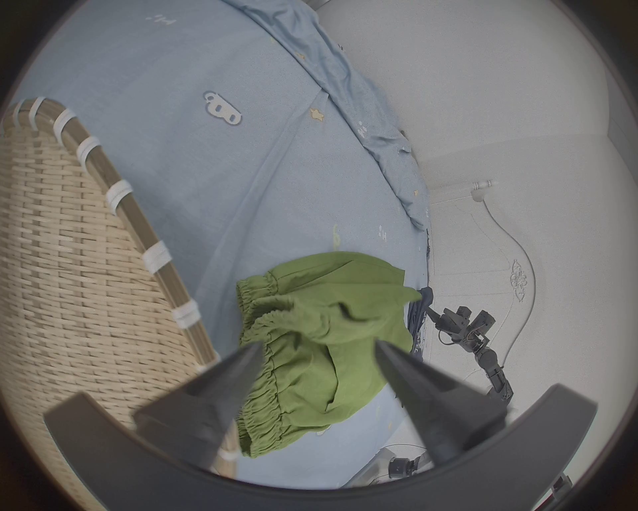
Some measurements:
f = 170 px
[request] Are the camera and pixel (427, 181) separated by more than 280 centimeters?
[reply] No.
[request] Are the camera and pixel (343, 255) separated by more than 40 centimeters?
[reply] No.
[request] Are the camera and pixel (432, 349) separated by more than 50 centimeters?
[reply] Yes.
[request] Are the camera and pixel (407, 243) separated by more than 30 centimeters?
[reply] Yes.
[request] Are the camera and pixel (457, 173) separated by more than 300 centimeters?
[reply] No.
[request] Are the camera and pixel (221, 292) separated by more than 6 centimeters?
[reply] Yes.
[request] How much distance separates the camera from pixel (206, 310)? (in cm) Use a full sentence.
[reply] The photo places pixel (206, 310) at a depth of 11.8 centimeters.
